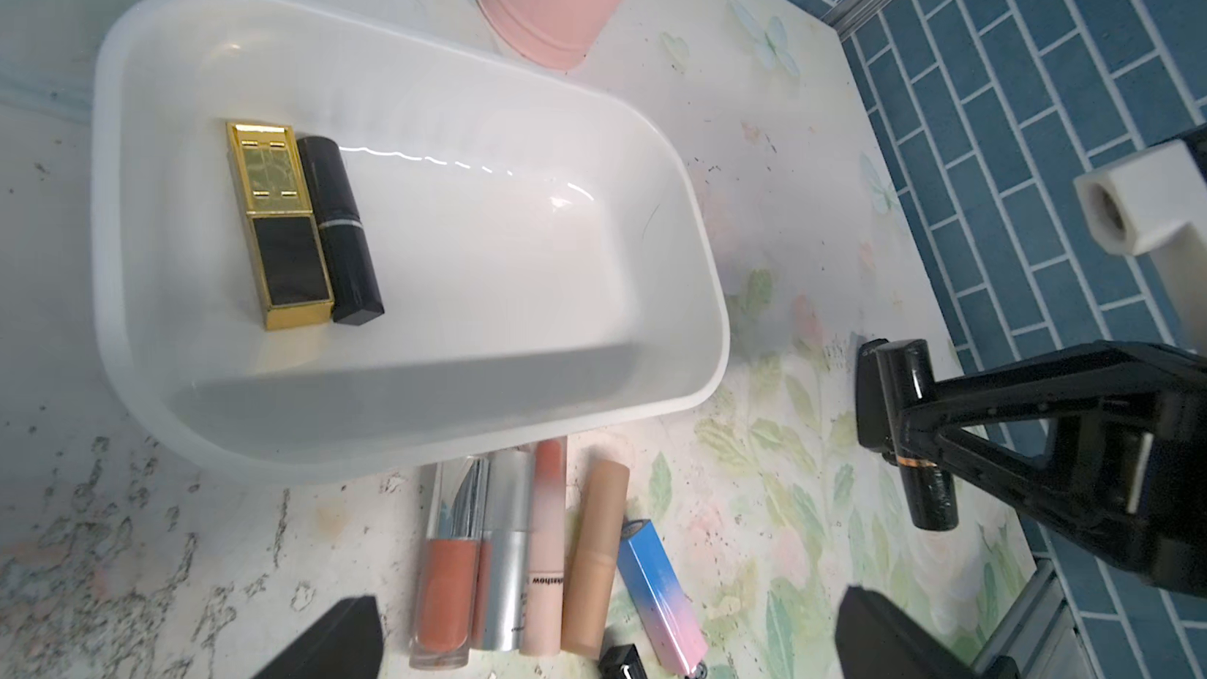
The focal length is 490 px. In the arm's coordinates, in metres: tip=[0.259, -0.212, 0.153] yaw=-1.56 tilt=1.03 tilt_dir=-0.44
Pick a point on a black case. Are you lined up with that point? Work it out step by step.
Black case: at (340, 238)
Going straight down, the gripper lands at: (401, 576)
Gap right in the picture ≈ -0.051 m
Gap up in the picture ≈ 0.121 m
Picture right, in the arm's axes = (cos(yaw), sin(yaw)) = (cos(-1.56), sin(-1.56)) = (0.011, -1.000)
Picture up, in the arm's axes = (-sin(yaw), cos(yaw)) = (1.000, 0.011)
Move = gap right * picture right + gap up * picture up = -0.051 * (0.011, -1.000) + 0.121 * (1.000, 0.011) = (0.120, 0.052) m
Goal = tip + move = (0.259, -0.212) + (0.120, 0.052) = (0.379, -0.160) m
Distance to move = sqrt(0.120^2 + 0.052^2) = 0.131 m
Lined up (within 0.02 m)? 0.131 >= 0.02, so no
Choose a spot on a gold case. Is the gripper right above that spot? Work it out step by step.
Gold case: at (274, 224)
Going straight down, the gripper lands at: (401, 576)
Gap right in the picture ≈ -0.073 m
Gap up in the picture ≈ 0.118 m
Picture right, in the arm's axes = (cos(yaw), sin(yaw)) = (cos(-1.56), sin(-1.56)) = (0.011, -1.000)
Picture up, in the arm's axes = (-sin(yaw), cos(yaw)) = (1.000, 0.011)
Move = gap right * picture right + gap up * picture up = -0.073 * (0.011, -1.000) + 0.118 * (1.000, 0.011) = (0.117, 0.074) m
Goal = tip + move = (0.259, -0.212) + (0.117, 0.074) = (0.376, -0.138) m
Distance to move = sqrt(0.117^2 + 0.074^2) = 0.138 m
Lined up (within 0.02 m)? 0.138 >= 0.02, so no
